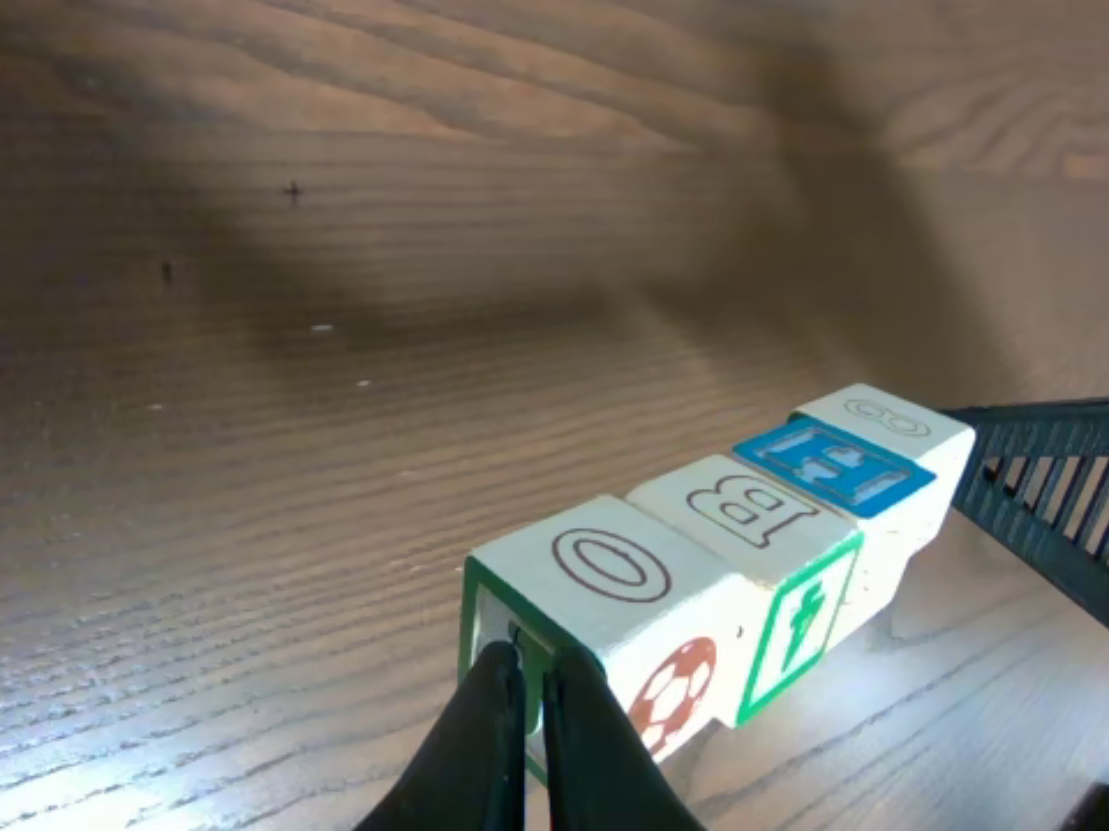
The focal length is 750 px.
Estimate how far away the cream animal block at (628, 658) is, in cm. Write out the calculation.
Actual size ≈ 3.8 cm
Edges: (529, 526), (687, 737)
Size in pixels = √((687 - 529)² + (737 - 526)²) = 264 px
Distance from the camera = focal length × actual size / size in pixels = 750 × 3.8 / 264 = 10.8 cm
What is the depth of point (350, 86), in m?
0.203
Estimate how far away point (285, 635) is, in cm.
18.3
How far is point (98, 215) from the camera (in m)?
0.165
